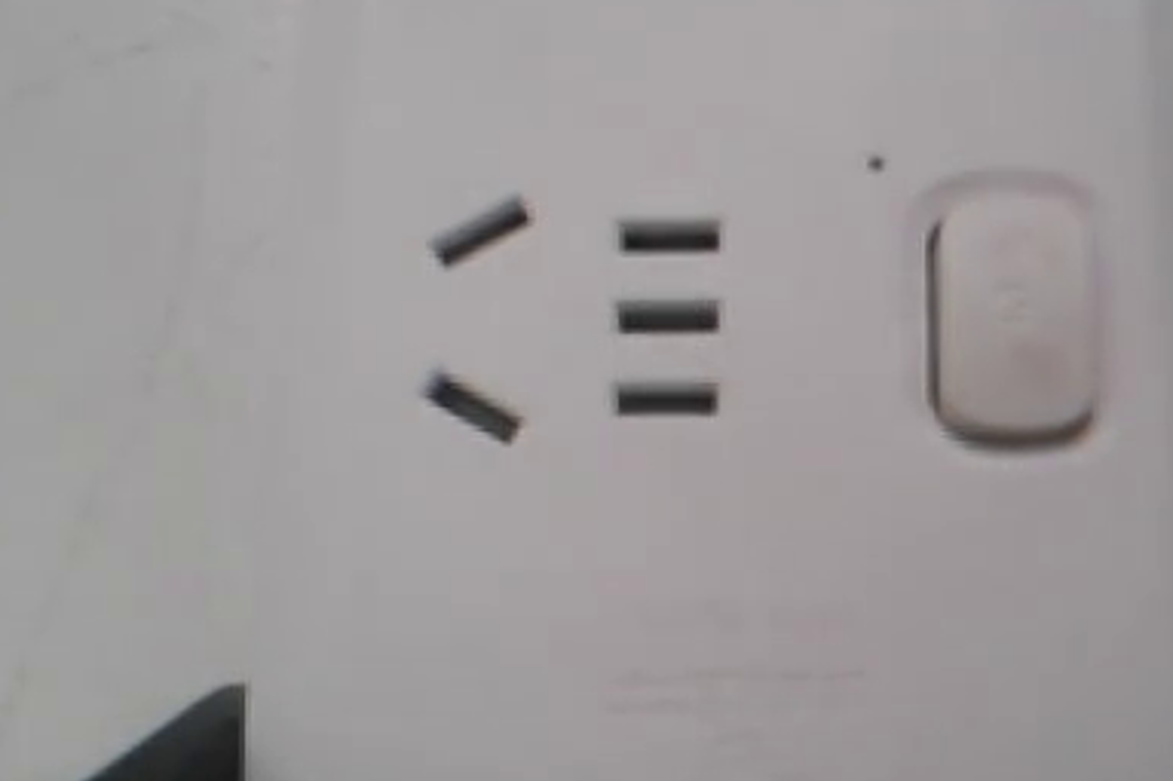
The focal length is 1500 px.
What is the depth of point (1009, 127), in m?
0.114
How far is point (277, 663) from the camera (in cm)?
10.9
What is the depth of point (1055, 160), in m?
0.113
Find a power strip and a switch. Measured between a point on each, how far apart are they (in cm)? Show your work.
Power strip: pixel (754, 672), depth ≈ 10.5 cm
Switch: pixel (1012, 335), depth ≈ 10.9 cm
Gap in the image plane ≈ 3.0 cm
Depth gap = 10.9 - 10.5 = 0.4 cm
Distance = √(gap in the image plane² + depth gap²) = √(3.0² + 0.4²) = 3.0 cm
